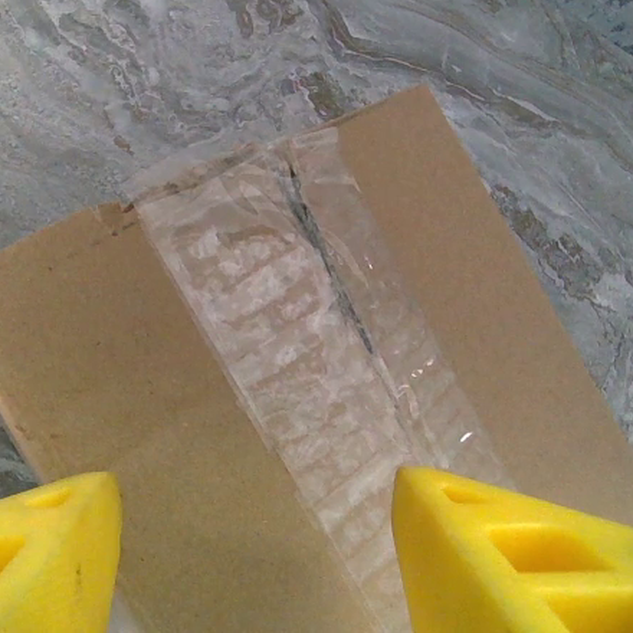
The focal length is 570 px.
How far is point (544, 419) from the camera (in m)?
0.144
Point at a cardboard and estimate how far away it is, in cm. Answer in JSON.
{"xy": [92, 360], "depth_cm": 10.2}
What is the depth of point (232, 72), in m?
0.325
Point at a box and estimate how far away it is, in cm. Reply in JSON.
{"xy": [121, 360], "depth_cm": 10.4}
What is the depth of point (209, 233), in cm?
11.2
